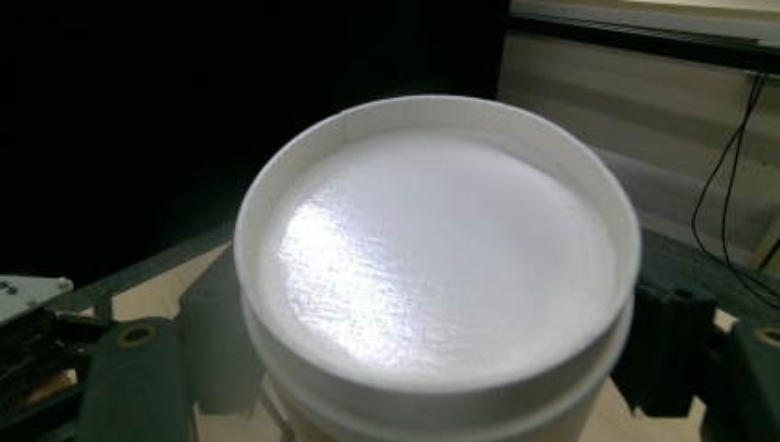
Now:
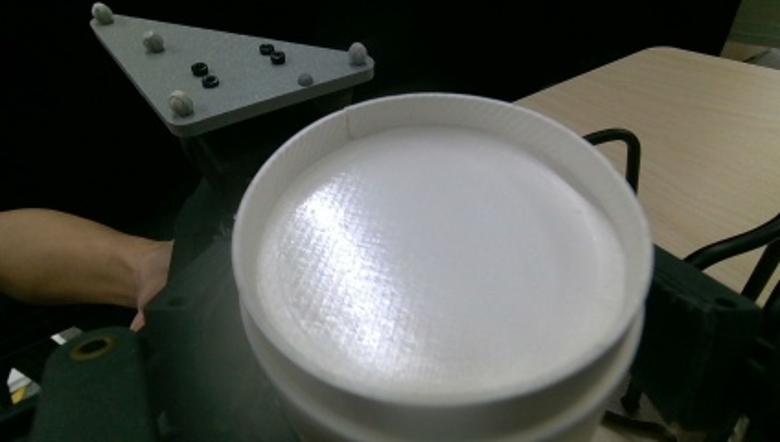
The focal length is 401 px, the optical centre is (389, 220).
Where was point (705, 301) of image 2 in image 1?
on the gripper
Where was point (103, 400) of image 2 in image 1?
on the gripper
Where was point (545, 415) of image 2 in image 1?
on the gripper
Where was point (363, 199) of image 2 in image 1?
moved
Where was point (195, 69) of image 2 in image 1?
out of view
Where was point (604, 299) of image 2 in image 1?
moved
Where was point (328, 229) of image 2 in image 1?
moved
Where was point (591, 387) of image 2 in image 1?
on the gripper
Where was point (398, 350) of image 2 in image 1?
moved
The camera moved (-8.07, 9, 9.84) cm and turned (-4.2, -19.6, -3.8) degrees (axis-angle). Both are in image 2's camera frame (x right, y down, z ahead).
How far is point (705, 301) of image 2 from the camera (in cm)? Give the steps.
In image 1: it moves with the camera, so can't triangulate
Estimated depth ≈ 6.6 cm
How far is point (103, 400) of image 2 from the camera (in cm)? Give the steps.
In image 1: it moves with the camera, so can't triangulate
Estimated depth ≈ 5.3 cm
